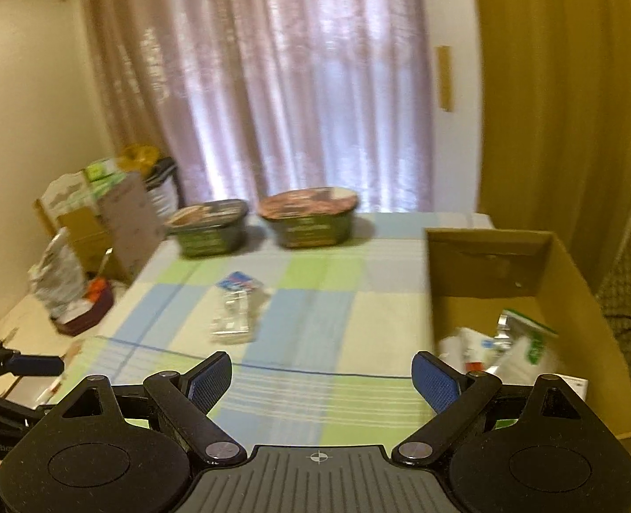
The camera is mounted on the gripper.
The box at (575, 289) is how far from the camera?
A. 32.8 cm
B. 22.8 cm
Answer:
A
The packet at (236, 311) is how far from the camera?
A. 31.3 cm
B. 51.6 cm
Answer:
B
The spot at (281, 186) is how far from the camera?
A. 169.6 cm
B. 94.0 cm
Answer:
A
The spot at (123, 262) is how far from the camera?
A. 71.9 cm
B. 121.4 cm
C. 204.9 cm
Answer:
B
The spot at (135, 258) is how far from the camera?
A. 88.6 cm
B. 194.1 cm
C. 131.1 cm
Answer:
C
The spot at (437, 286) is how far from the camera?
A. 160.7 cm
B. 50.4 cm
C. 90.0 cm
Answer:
B
